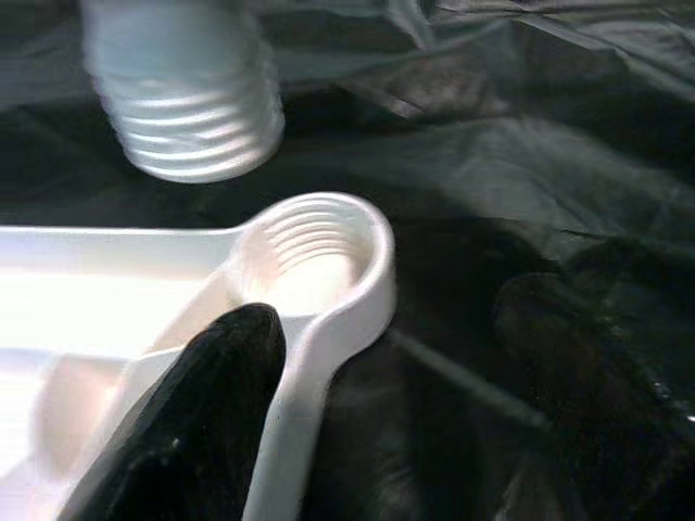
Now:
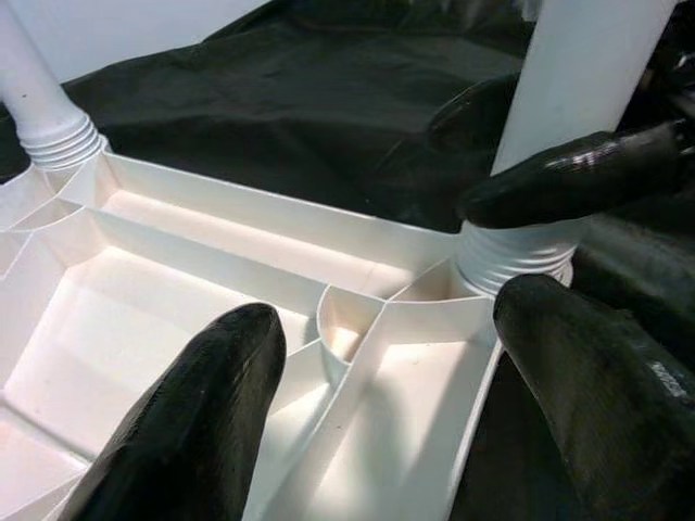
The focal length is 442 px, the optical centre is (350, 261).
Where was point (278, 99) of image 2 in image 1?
[48, 89]
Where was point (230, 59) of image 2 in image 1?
out of view
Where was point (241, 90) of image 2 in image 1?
out of view
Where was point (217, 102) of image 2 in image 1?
out of view
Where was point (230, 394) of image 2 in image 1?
on the gripper
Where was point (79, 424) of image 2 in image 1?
out of view
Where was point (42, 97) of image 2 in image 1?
out of view
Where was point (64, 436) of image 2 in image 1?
out of view
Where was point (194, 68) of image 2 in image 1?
out of view
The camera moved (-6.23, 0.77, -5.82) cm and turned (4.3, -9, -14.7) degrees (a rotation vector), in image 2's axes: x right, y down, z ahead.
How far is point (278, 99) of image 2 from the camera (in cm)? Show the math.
In image 1: (48, 89)
Lens distortion: small
Without the rotation = (48, 89) rotated by (-4.3, 9, 14.7) degrees = (189, 83)
Disparity in x = 189 − 278 = -89 px
Pixels from centre = 189 − 350 = -161 px
Depth = (focal length × move right − pixels from centre × move ahead) / disparity = (442 × (-6.23) − (-161) × (-5.82)) / (-89) = (-2753.66 − 937.02) / (-89) = -3690.68 / (-89) = 41.5 cm
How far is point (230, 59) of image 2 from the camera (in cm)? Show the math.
In image 1: out of view, so can't triangulate
Depth by eye ≈ 47.6 cm
